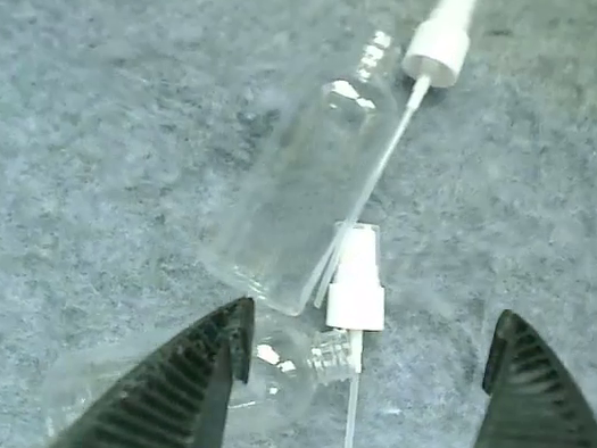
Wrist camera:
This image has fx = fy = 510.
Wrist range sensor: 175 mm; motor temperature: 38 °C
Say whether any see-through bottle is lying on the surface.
Yes, there is.
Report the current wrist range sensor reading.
The wrist range sensor reads 175 mm.
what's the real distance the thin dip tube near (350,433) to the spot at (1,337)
15.3 centimetres
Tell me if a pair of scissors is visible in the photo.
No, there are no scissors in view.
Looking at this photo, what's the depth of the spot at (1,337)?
21.9 centimetres
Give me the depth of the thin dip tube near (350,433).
21.2 centimetres
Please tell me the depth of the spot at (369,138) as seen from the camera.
21.8 centimetres
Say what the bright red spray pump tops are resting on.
The pump tops are white, not red; they're on a grey surface.
